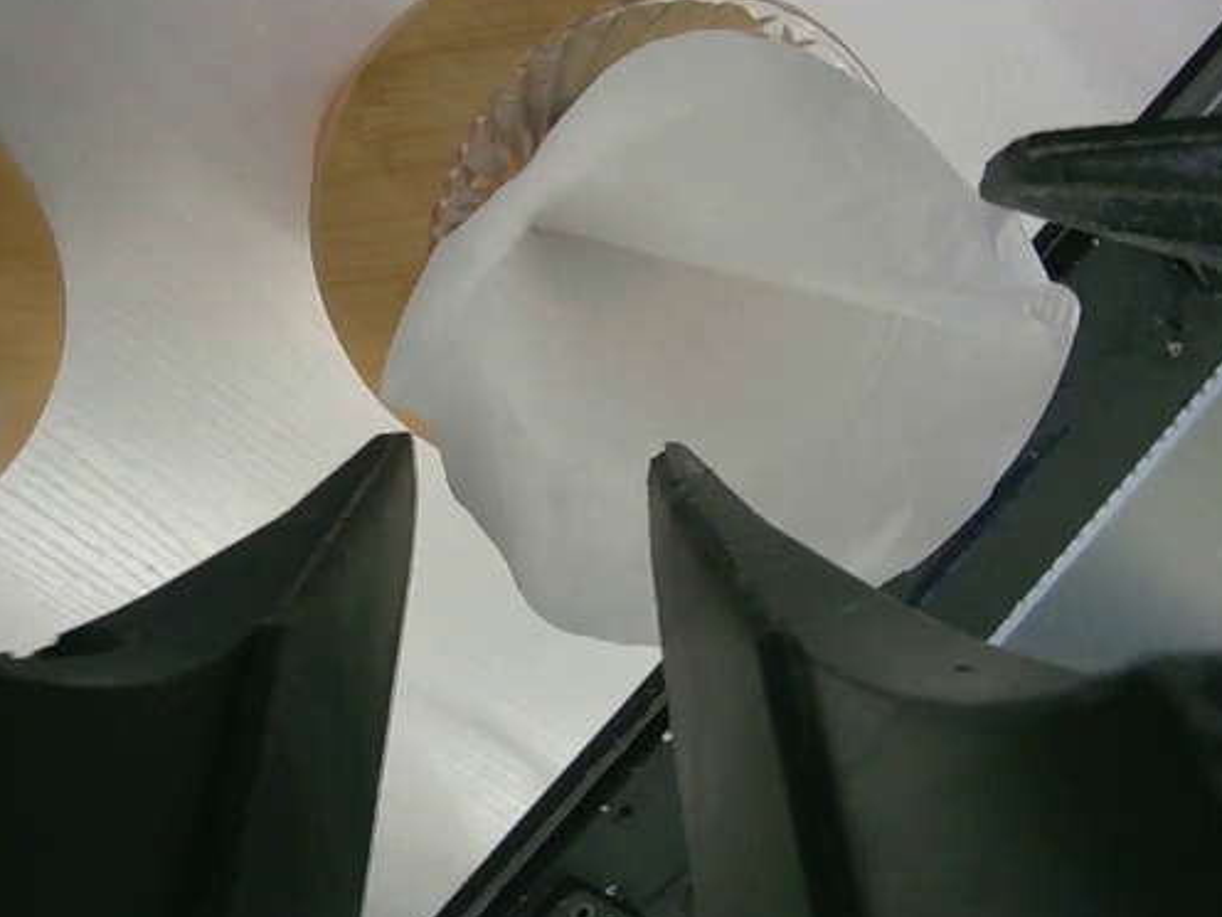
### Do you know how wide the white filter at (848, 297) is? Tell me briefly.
Best guess: 87 mm.

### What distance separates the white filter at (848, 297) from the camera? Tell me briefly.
Close to 148 mm.

